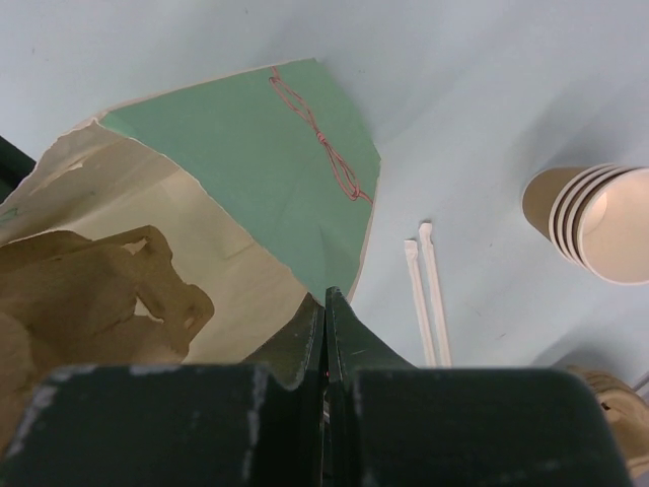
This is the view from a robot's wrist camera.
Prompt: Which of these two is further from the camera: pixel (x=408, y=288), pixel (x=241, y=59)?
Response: pixel (x=408, y=288)

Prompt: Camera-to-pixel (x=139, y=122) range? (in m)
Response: approx. 0.112 meters

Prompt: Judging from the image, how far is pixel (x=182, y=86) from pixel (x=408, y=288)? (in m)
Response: approx. 0.320 meters

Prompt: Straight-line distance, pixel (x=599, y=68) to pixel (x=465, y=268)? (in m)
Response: approx. 0.232 meters

